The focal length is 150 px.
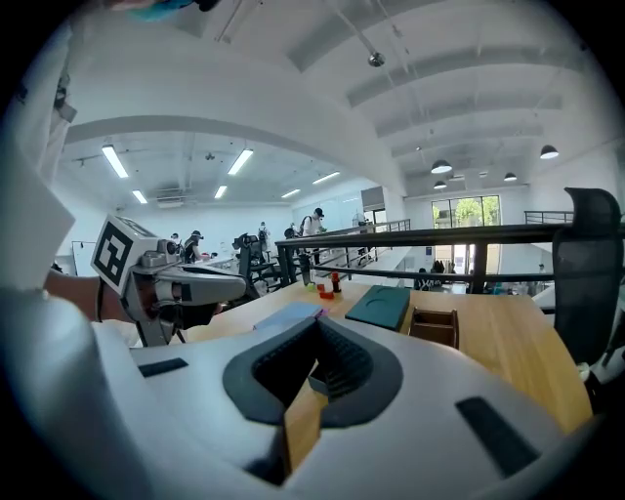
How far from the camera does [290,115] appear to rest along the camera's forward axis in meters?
1.486

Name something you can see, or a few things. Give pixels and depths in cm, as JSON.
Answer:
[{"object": "brown container", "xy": [434, 328], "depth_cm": 23.9}]

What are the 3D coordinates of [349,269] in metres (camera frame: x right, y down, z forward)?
(0.229, 0.173, 1.002)

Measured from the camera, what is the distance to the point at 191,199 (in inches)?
183.58

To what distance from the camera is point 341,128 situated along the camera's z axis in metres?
2.311

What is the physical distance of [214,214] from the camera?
17.292 ft

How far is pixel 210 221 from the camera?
17.048 ft

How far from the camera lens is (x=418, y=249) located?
5.714 metres

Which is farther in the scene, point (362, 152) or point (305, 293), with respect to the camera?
point (362, 152)

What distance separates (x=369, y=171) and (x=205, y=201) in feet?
20.011

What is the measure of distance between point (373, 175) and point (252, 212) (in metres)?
5.113

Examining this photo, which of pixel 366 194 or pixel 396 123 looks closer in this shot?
pixel 396 123

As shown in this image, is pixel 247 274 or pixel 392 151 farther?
pixel 392 151

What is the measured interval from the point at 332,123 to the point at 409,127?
8.580 feet

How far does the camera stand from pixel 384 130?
341.5 cm

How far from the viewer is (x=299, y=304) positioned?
0.578 meters

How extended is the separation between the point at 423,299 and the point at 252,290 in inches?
62.91

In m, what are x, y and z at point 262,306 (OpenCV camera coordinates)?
(-0.275, 0.315, 0.688)
